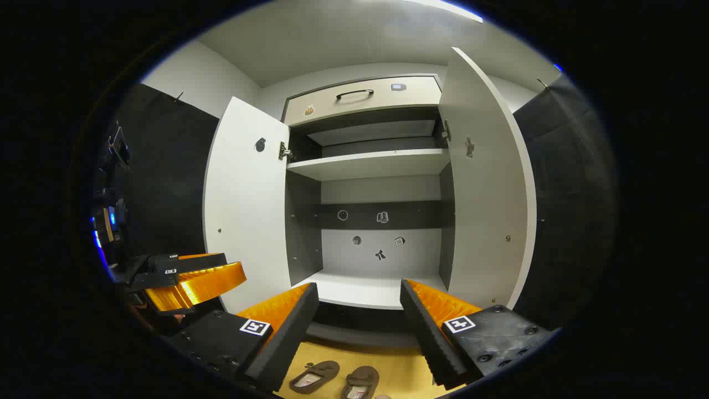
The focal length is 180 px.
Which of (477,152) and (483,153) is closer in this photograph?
(483,153)

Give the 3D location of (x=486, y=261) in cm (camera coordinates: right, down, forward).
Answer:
(20.9, 10.5, 21.0)

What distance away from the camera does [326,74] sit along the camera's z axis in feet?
4.550

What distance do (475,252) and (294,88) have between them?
7.199 feet

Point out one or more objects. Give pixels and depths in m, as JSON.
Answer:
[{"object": "shoe cabinet", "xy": [376, 183], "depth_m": 0.706}]

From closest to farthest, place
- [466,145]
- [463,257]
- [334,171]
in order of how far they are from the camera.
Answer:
[466,145]
[463,257]
[334,171]

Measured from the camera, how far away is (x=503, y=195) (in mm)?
170

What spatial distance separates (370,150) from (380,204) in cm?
27.4

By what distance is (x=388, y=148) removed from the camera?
0.716 metres

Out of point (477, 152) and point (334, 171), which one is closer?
point (477, 152)

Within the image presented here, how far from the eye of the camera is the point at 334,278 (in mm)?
614

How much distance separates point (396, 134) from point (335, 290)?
69.8 cm

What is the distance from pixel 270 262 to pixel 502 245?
1.690ft

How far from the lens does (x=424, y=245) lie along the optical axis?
636mm

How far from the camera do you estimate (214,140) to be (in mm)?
258

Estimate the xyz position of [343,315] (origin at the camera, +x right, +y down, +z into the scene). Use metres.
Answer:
(-0.051, 0.518, 0.587)

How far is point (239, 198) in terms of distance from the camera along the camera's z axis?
341 mm

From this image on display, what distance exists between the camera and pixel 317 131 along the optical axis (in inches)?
23.08
